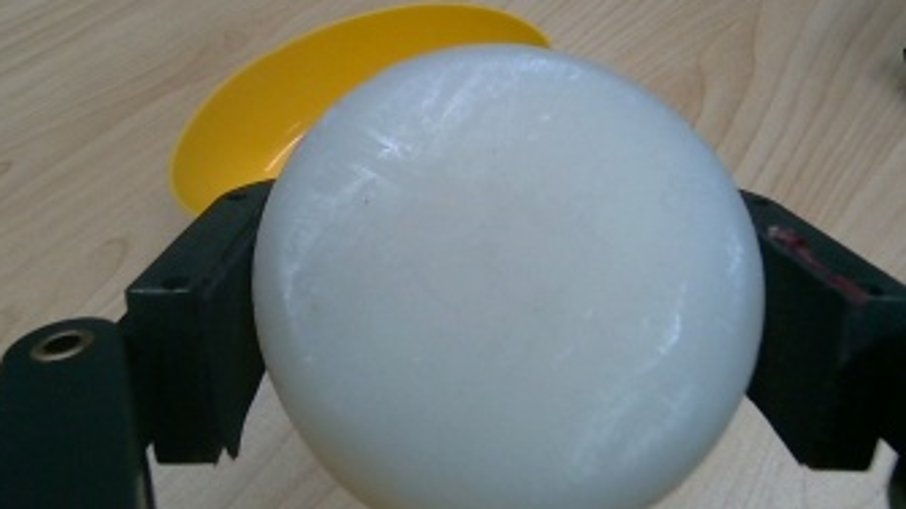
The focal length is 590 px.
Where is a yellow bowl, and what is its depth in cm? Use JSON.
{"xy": [255, 115], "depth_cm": 19.5}
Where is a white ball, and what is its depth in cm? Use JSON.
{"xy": [512, 285], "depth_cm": 6.7}
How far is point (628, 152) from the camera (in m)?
0.07
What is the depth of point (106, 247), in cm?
21.7
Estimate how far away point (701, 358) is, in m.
0.07
